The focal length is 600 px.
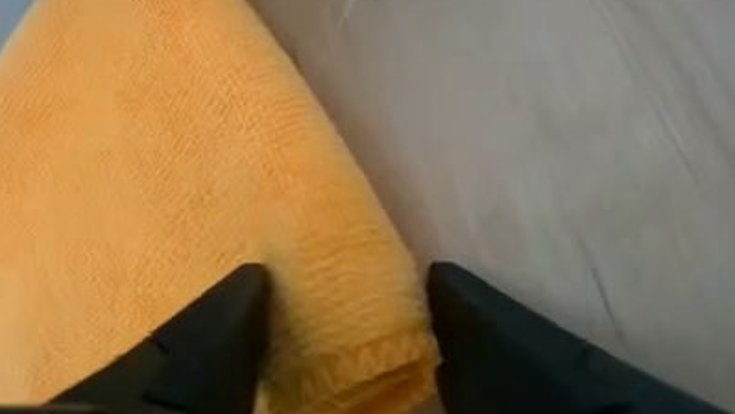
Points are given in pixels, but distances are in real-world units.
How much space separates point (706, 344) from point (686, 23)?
0.150 ft

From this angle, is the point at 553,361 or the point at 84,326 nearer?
the point at 553,361

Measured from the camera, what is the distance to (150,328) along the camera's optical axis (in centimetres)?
12.1

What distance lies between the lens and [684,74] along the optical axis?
0.09 metres

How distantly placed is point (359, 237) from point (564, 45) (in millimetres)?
45

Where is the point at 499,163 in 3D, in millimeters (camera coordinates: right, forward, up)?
(22, 103, 7)

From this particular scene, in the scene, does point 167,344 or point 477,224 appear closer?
point 167,344

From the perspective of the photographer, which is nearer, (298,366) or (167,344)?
(167,344)

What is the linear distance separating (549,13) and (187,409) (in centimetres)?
8.3

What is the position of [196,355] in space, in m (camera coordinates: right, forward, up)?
(-0.020, 0.068, -0.017)

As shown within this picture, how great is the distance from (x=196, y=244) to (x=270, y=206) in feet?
0.07

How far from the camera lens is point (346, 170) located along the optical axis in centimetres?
10.6

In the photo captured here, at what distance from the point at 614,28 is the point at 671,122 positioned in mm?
17

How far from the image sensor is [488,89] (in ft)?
0.34

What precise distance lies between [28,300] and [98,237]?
0.098 feet

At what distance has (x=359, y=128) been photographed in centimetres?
11.7

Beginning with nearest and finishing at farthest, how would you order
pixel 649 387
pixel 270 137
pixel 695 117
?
pixel 649 387
pixel 695 117
pixel 270 137

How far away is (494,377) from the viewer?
81 millimetres

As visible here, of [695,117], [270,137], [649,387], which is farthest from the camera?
[270,137]

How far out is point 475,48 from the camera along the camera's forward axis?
0.352ft

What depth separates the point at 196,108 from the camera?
0.12 m

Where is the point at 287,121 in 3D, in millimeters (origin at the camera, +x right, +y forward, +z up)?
(-15, 111, 16)

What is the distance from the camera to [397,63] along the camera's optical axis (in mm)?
115
